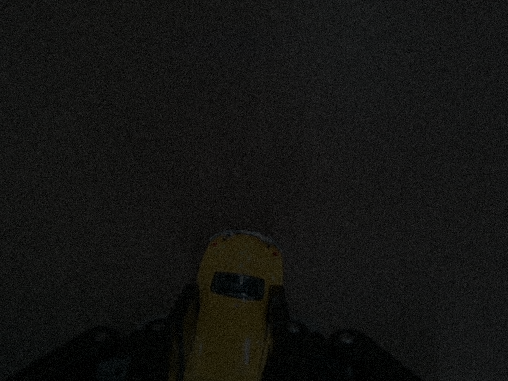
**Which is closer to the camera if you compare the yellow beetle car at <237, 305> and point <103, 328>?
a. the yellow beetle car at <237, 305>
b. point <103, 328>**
b.

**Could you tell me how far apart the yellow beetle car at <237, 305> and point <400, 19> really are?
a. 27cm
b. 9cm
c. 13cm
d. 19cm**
d.

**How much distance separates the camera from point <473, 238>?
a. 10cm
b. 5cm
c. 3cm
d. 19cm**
d.

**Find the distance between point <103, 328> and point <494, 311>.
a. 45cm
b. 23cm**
b.

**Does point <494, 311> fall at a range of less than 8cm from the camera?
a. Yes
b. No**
b.

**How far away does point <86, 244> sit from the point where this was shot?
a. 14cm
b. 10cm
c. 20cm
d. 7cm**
c.

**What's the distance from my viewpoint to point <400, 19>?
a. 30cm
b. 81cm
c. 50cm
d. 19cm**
d.

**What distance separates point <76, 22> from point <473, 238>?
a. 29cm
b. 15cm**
a.

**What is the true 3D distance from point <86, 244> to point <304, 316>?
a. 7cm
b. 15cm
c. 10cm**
b.

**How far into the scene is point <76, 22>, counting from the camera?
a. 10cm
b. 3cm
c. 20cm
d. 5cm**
c.

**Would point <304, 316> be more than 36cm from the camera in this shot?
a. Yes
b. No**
b.

